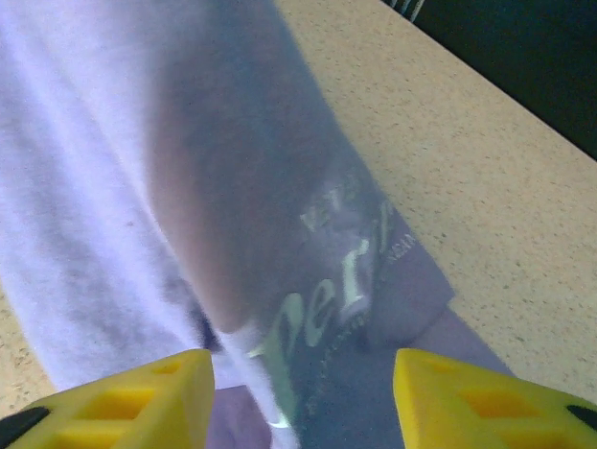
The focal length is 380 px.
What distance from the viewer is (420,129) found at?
0.420 m

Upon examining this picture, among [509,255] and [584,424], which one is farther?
[509,255]

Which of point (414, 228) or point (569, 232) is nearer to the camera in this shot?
point (414, 228)

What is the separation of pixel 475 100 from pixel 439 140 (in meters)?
0.102

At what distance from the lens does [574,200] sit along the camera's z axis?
415 mm

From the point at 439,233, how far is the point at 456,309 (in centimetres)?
7.3

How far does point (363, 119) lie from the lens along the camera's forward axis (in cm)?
41.0

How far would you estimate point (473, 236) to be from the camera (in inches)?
14.27

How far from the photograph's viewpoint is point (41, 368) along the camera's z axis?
23.8cm

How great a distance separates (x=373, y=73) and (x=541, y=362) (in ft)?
1.141

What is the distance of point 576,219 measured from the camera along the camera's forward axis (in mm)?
402

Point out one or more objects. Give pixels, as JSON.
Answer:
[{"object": "shirt", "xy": [344, 282]}]

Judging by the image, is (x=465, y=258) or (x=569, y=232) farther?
(x=569, y=232)

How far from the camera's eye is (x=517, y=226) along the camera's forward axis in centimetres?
38.0

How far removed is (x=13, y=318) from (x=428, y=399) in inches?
11.07

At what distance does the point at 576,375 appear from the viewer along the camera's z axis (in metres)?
0.313

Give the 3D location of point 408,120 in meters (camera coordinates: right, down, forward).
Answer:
(0.124, -0.117, 0.424)

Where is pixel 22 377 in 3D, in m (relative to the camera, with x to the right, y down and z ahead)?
(-0.175, 0.097, 0.233)
